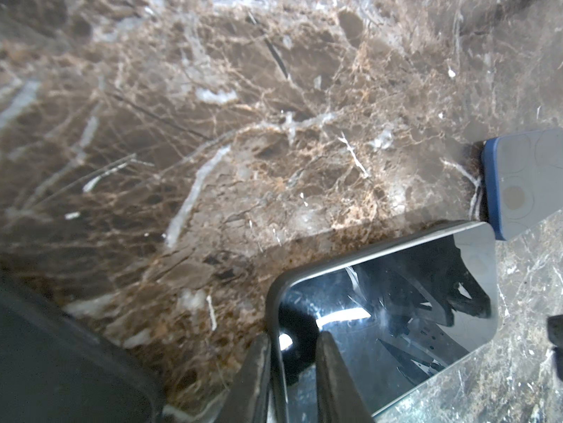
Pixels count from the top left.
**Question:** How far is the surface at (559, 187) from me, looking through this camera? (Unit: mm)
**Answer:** 209 mm from the camera.

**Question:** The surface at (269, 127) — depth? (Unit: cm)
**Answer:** The camera is 10.1 cm from the surface at (269, 127).

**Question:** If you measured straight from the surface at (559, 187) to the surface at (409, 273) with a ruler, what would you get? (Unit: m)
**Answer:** Roughly 0.222 m in a straight line.

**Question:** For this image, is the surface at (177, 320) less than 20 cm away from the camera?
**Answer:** yes

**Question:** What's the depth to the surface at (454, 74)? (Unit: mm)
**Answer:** I'd say 156 mm.

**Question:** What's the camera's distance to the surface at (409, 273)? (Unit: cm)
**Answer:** 11.6 cm, roughly.

